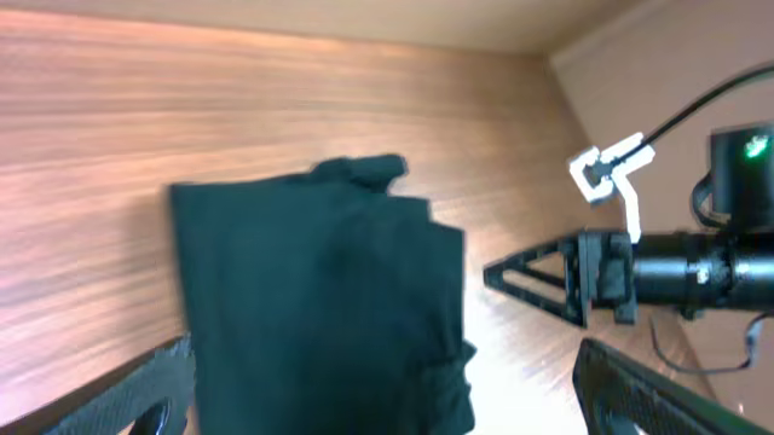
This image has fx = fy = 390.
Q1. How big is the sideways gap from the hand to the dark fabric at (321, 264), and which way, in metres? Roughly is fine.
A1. Left: 0.06 metres.

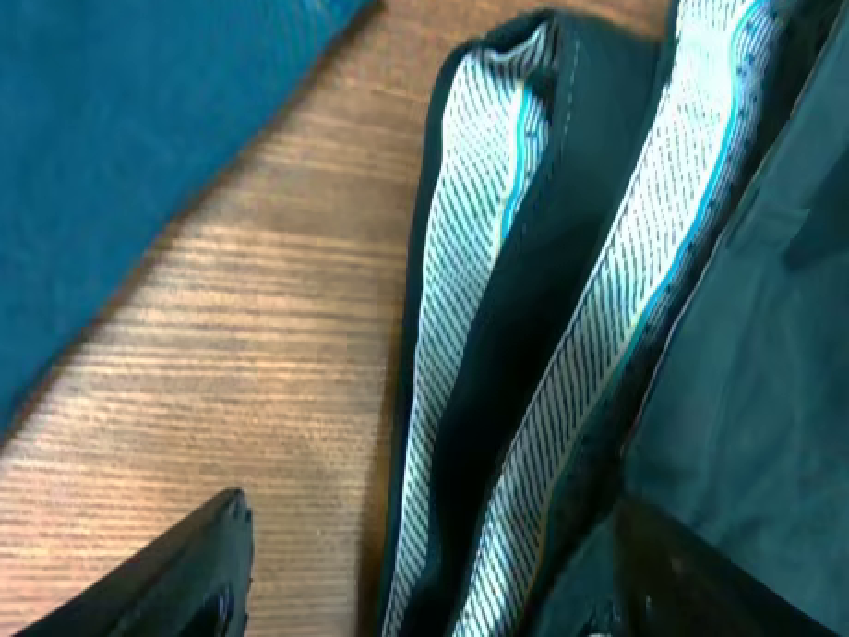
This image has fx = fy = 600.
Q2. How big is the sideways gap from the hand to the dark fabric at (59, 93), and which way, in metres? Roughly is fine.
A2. Left: 0.06 metres.

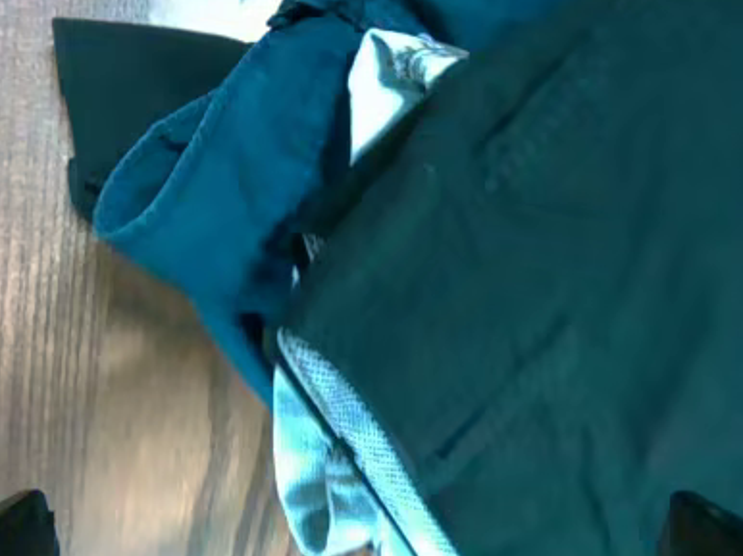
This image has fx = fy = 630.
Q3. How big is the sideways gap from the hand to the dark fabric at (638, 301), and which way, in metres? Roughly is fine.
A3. Right: 0.08 metres.

